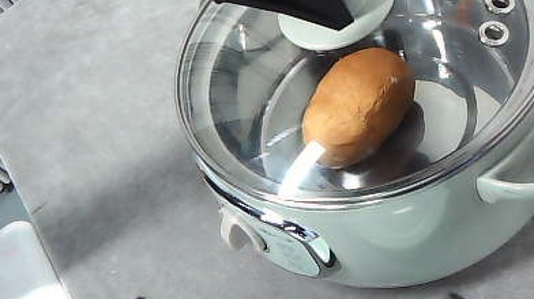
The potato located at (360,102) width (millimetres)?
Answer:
82 mm.
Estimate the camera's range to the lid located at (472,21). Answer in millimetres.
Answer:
422 mm.
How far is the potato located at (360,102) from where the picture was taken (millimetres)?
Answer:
403 mm.
